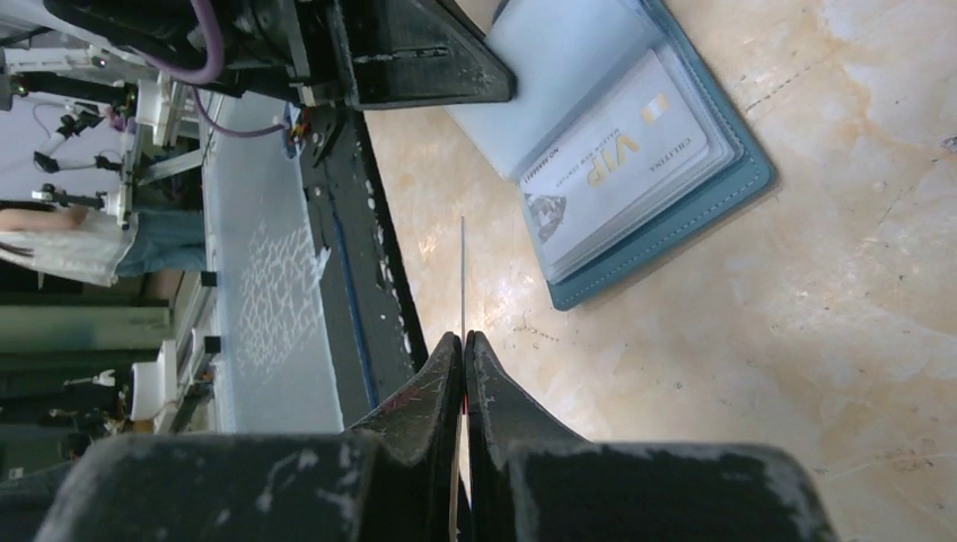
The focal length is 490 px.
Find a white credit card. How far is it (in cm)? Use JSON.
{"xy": [635, 138], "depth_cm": 19.6}
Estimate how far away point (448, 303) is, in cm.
31.1
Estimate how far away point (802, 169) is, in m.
0.159
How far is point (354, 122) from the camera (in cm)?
43.7
